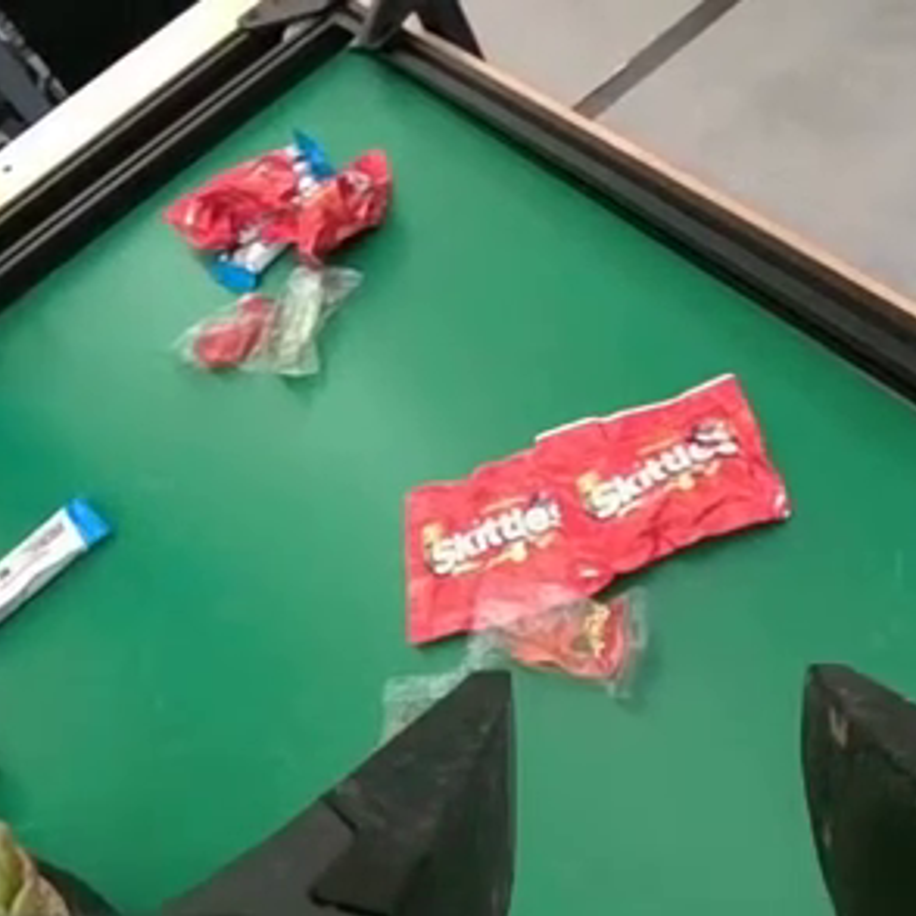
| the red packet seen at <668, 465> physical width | 0.072 m. |
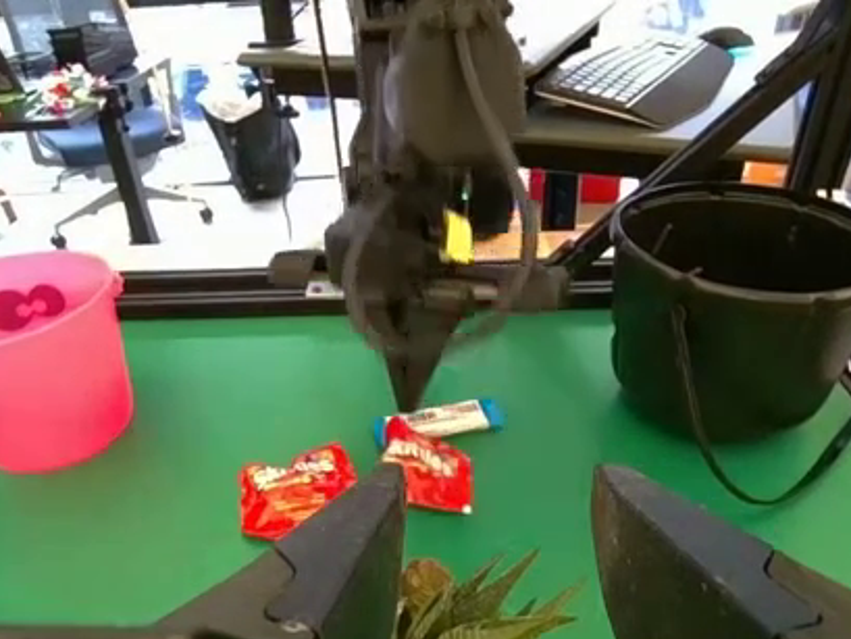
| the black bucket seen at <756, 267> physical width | 0.167 m. |
